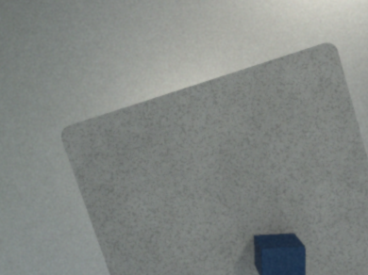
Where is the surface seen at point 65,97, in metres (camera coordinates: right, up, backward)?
(-0.119, 0.040, -0.420)

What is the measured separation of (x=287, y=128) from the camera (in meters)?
0.433

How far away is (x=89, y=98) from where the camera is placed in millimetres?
421

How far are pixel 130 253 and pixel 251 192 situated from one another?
0.465 feet

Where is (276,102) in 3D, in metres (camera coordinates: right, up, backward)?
(0.094, 0.036, -0.428)

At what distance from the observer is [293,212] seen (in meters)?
0.445

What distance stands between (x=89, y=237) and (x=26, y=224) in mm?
65

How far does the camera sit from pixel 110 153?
16.91 inches

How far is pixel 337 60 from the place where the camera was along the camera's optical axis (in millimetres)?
425

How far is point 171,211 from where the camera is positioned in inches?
17.34

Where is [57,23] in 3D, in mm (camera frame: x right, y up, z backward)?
(-124, 113, -410)

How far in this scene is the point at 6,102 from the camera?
0.419m

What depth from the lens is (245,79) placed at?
42.4 centimetres

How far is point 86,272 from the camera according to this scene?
0.447 meters

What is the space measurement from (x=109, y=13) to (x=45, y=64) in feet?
0.267
